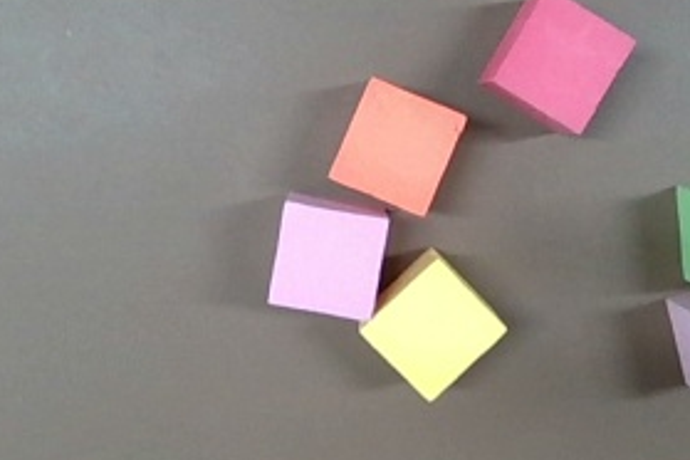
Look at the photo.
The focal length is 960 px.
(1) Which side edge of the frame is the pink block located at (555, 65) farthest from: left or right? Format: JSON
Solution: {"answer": "left"}
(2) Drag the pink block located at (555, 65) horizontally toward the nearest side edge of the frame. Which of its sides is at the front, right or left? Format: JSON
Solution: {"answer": "right"}
